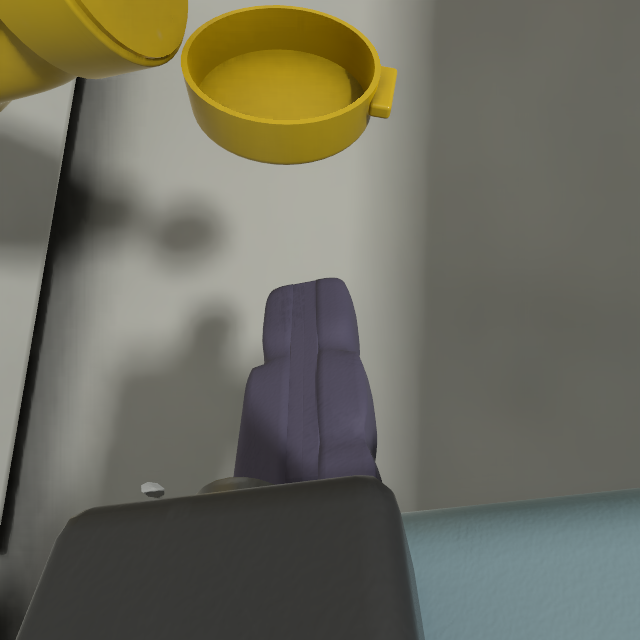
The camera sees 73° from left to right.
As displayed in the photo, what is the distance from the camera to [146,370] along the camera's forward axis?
0.273 metres

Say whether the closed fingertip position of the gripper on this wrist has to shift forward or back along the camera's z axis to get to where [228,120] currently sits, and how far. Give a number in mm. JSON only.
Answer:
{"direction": "back", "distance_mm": 37}

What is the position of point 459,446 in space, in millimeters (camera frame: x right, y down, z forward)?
(67, 61, 206)

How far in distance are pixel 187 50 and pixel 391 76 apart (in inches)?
1.68

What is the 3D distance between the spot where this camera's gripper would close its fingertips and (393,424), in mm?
121

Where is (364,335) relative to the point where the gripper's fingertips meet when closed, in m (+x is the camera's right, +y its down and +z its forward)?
(0.025, 0.013, 0.111)

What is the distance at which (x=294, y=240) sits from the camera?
0.253 metres

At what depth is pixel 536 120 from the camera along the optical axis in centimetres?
21.9

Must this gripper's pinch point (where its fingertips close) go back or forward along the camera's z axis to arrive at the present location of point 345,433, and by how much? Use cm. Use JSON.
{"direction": "back", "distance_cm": 4.0}

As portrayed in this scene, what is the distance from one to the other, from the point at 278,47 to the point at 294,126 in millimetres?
41

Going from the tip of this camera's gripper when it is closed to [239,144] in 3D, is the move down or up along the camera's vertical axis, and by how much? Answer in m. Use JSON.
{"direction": "up", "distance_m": 0.030}

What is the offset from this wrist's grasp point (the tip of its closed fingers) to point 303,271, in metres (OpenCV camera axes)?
(-0.008, -0.023, 0.129)

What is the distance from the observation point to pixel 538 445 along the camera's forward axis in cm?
19.6

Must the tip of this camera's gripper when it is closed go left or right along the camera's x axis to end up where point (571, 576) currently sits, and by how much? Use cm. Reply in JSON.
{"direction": "right", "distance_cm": 2.8}

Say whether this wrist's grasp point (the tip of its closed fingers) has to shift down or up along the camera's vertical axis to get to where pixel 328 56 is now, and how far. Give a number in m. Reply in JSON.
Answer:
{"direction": "up", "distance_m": 0.059}

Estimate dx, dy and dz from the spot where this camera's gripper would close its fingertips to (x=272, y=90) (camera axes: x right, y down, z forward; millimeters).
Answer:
(-10, -48, -20)

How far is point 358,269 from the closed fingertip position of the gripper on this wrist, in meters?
0.123

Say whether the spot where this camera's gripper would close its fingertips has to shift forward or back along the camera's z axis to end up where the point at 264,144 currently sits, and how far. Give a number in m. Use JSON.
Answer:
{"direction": "back", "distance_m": 0.035}

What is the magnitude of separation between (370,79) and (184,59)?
1.54 inches

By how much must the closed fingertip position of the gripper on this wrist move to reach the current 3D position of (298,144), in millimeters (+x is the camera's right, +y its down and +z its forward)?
(-3, -29, -35)
